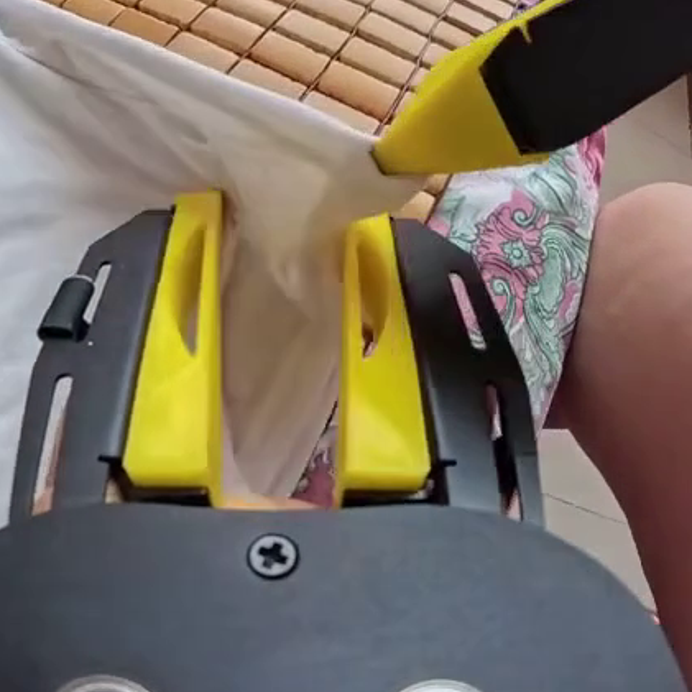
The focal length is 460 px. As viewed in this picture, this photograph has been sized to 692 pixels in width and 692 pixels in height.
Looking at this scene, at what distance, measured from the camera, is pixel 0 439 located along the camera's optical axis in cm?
15.9

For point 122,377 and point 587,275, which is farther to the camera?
point 587,275

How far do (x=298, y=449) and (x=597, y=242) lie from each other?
0.675 feet

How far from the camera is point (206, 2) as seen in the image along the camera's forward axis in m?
0.219

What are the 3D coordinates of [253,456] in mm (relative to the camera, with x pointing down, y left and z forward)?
(44, 34, 180)

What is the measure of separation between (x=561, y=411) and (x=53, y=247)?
0.292 meters

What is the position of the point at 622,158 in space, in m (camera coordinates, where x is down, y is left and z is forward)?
(-0.437, -0.754, 1.058)

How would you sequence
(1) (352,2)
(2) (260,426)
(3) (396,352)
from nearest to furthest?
(3) (396,352) → (2) (260,426) → (1) (352,2)

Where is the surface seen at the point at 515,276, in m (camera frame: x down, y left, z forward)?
(-0.030, -0.084, 0.223)

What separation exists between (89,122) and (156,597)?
0.674 ft

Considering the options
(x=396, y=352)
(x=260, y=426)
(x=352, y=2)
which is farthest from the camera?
(x=352, y=2)

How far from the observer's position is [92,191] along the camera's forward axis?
182mm

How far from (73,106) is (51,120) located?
1.5cm

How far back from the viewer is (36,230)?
0.568 feet

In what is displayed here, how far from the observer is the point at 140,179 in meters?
0.183

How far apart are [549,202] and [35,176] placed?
26.6cm

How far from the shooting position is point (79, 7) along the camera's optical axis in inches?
7.99

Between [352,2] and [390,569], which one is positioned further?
[352,2]

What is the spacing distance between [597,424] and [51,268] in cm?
29.4

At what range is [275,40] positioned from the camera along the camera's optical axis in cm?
22.0

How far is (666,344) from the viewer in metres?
0.215

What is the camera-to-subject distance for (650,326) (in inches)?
8.74
